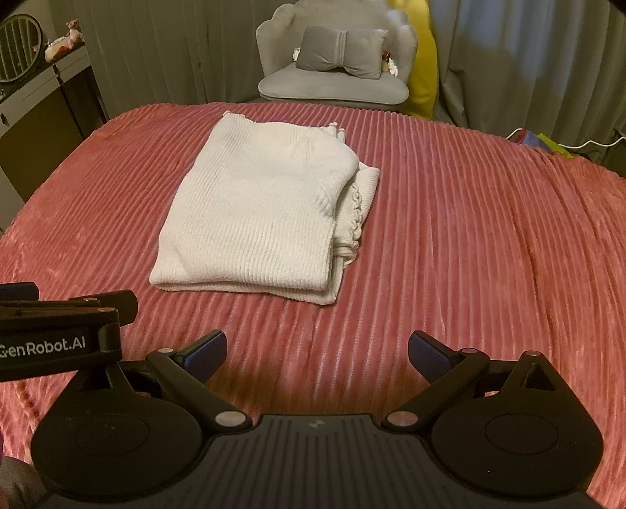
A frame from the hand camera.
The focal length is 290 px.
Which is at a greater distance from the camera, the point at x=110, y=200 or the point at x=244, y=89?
The point at x=244, y=89.

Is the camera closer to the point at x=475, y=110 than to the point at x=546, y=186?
No.

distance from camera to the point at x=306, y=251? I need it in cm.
23.2 centimeters.

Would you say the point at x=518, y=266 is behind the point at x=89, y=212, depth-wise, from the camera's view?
No.

